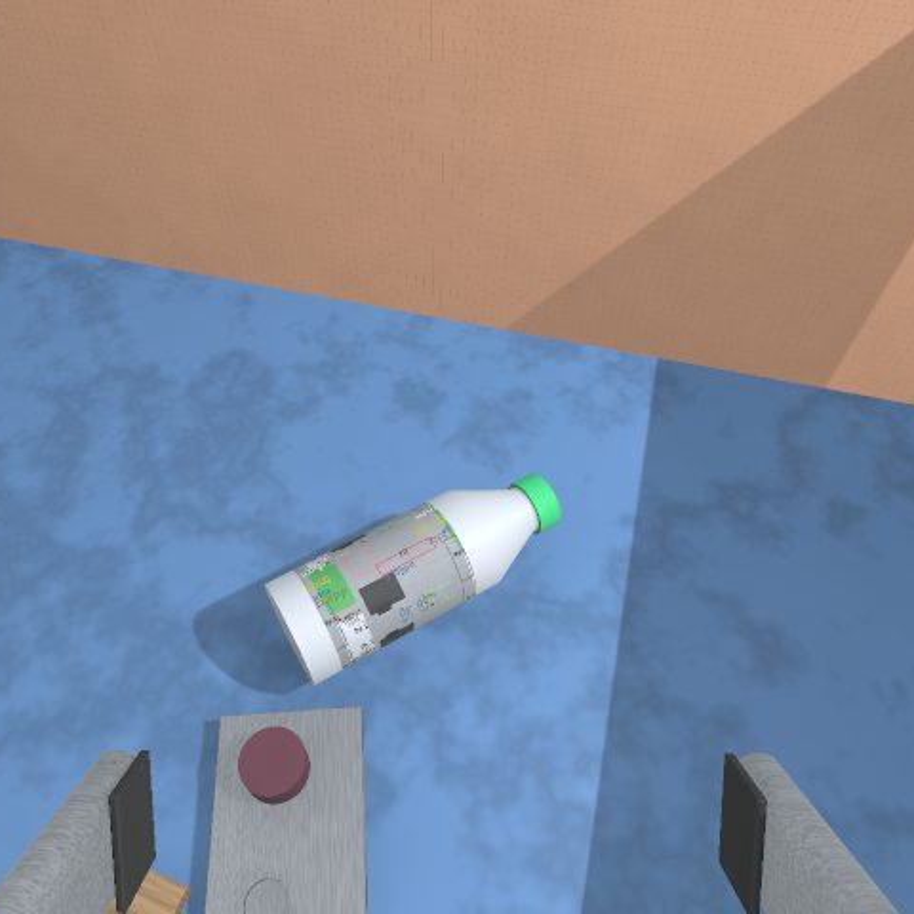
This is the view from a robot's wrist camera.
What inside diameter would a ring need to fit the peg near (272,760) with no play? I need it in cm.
about 3.0 centimeters
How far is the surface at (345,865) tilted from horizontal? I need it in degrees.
about 0 degrees
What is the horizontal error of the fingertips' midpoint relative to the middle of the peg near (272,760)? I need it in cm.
about 9.4 centimeters
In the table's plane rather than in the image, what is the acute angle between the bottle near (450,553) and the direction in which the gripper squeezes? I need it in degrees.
about 31 degrees
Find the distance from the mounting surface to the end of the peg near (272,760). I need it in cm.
about 1.4 centimeters
